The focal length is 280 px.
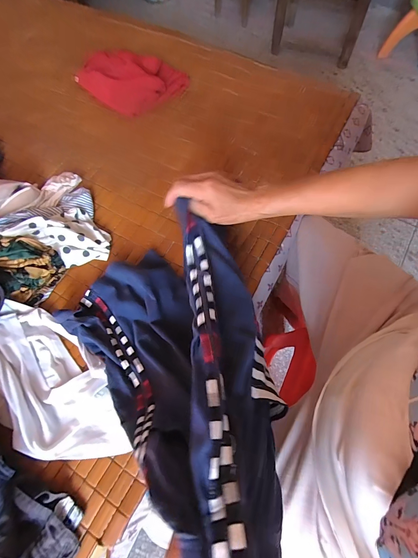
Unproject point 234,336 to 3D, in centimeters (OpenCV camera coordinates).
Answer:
(2.9, 6.6, 32.0)

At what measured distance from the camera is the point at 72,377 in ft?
1.550

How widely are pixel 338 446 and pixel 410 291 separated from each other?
0.820 ft

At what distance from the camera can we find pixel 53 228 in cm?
53.9

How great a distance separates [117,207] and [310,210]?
42.2 centimetres

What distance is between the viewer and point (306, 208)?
1.188 feet

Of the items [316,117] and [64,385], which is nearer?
[64,385]

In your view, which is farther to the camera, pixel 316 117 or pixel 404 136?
pixel 404 136

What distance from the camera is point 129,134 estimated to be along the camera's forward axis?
0.683m

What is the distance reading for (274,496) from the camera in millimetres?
261

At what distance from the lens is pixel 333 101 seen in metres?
0.679

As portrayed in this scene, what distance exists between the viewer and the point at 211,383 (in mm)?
252

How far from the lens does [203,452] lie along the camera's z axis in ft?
0.696

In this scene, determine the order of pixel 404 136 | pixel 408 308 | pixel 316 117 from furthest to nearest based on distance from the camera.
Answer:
pixel 404 136 > pixel 316 117 > pixel 408 308

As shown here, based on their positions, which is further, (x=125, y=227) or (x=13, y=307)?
(x=125, y=227)

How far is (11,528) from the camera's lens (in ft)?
1.201

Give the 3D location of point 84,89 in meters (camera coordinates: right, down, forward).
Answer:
(-0.333, -0.506, 0.746)

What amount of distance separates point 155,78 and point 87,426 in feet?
2.512

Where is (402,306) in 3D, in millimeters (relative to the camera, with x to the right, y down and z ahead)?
(267, 38, 384)

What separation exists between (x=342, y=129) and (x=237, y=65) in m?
0.337

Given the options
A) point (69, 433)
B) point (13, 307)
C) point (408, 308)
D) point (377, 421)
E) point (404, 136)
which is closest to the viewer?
point (377, 421)

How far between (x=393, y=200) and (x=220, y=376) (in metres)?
0.282

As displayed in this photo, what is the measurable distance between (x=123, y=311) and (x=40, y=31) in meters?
0.917
